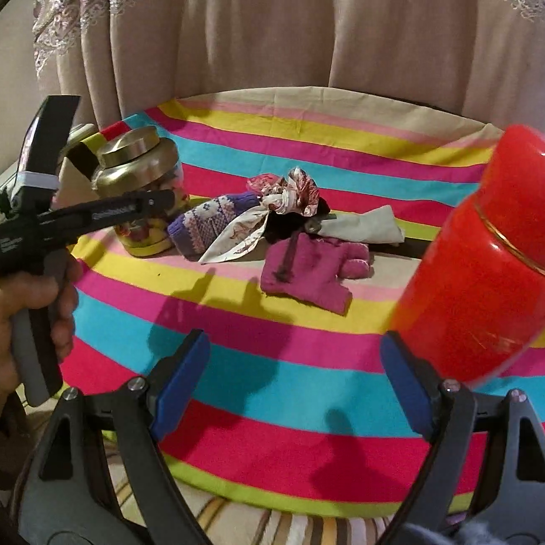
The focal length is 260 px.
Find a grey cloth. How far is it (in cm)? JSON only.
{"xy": [367, 227], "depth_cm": 31.4}
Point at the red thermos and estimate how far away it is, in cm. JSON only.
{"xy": [501, 268], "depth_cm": 11.3}
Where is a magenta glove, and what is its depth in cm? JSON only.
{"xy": [312, 268], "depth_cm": 30.0}
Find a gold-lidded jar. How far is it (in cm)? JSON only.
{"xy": [141, 185], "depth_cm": 27.1}
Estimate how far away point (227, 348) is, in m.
0.248
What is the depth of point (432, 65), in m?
0.333
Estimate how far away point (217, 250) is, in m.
0.333
